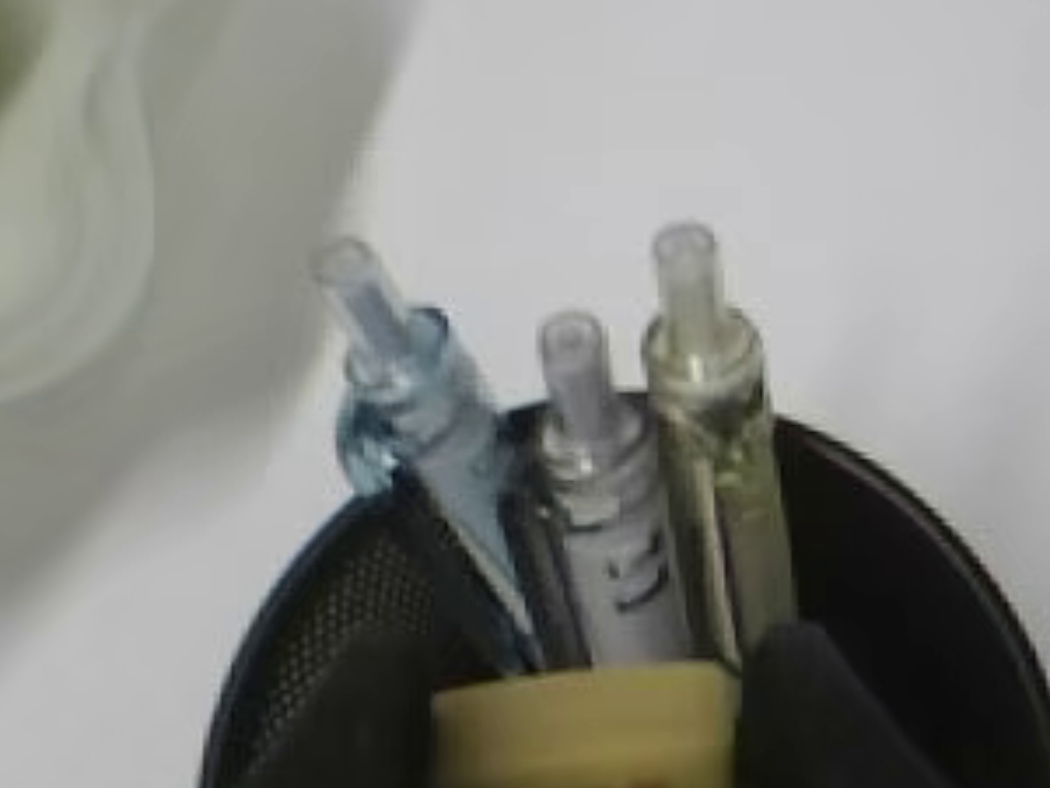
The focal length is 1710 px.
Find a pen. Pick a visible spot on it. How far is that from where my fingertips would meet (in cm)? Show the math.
Where the fingertips would meet: pixel (593, 760), depth ≈ 12.1 cm
Pen: pixel (708, 397), depth ≈ 15.2 cm
Ahead = object depth - fingertip depth = 15.2 - 12.1 = 3.1 cm
Right of the fingertips ≈ 1.0 cm
Down from the fingertips ≈ -2.6 cm
Total distance = √(ahead² + right² + down²) = √(3.1² + 1.0² + (-2.6)²) = 4.2 cm
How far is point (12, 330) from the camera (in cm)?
28.0
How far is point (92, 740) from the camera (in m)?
0.264
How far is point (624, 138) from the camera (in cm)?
28.4
